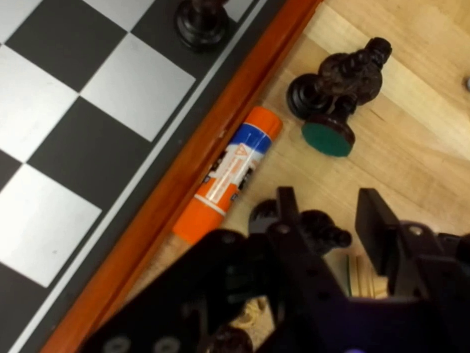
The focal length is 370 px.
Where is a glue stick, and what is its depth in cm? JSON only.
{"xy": [237, 161], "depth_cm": 19.3}
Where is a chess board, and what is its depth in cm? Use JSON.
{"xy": [79, 93], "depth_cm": 17.5}
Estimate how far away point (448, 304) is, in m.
0.084
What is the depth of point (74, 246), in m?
0.169
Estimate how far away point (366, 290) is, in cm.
19.5
